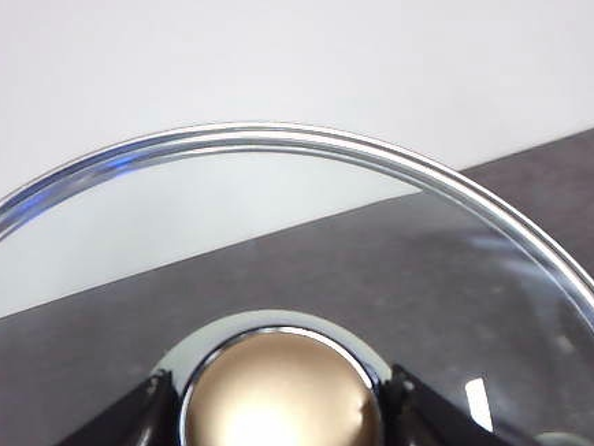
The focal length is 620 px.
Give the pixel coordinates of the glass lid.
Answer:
[244,277]

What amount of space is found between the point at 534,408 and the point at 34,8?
2.268 feet

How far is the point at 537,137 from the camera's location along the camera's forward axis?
3.562ft

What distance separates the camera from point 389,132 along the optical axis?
95.5 cm

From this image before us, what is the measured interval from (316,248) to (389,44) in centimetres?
30.3

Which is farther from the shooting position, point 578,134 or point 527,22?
point 578,134

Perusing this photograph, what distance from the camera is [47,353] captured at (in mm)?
786

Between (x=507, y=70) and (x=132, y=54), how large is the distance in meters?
0.576

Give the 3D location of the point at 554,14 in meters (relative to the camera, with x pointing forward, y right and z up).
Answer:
(0.985, 0.392, 0.317)

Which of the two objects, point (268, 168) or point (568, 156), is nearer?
point (268, 168)

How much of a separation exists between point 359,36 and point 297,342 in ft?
2.634

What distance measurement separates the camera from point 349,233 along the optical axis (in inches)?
36.98

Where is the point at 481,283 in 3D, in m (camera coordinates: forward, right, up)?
(0.814, 0.240, -0.080)

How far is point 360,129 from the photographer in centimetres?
93.2

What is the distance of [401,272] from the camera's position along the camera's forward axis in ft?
2.787

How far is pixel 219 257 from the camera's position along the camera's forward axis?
918 millimetres

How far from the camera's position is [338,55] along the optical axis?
0.867 metres

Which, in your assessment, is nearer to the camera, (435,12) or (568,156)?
(435,12)
